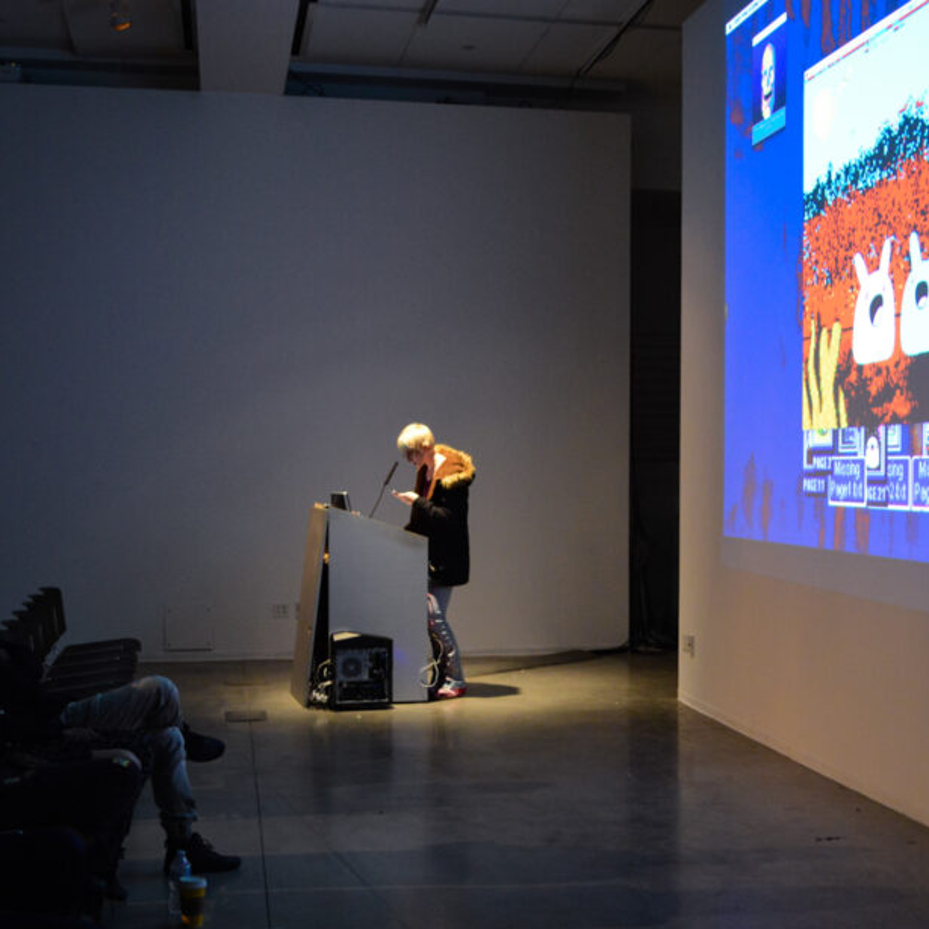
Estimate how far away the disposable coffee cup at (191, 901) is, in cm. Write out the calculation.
Edge pixels: (193, 875), (193, 928)
Actual size: about 14.8 cm
Size in pixels = 928 - 875 = 53 px
Focal length: about 1420 px
Depth = focal length * actual size / size in pixels = 1420 * 14.8 / 53 = 396.5 cm
